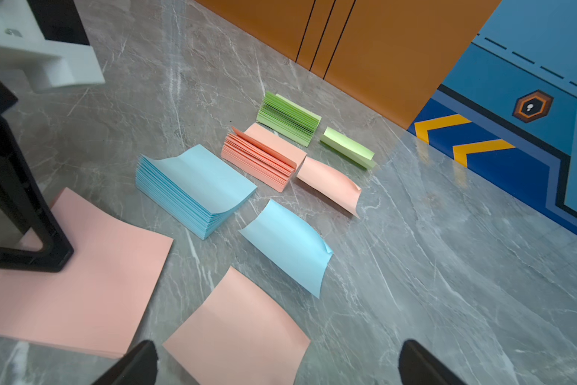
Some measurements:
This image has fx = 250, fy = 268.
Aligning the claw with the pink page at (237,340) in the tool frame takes 28mm left and 59mm down.
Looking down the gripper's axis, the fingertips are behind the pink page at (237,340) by 50mm.
